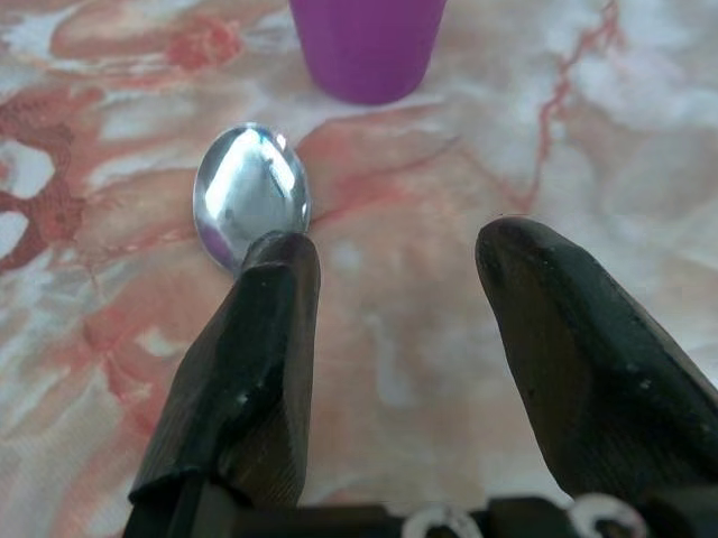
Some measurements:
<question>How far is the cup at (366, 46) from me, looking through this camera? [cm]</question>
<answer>16.2</answer>
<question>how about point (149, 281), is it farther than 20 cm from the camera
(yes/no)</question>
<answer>no</answer>
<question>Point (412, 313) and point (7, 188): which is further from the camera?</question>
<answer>point (7, 188)</answer>
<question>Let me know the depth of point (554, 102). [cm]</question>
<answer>20.0</answer>
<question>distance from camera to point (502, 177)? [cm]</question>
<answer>17.9</answer>
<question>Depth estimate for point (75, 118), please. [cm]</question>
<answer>21.0</answer>
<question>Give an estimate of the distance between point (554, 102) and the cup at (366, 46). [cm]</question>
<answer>9.4</answer>
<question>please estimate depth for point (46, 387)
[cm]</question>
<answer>14.3</answer>
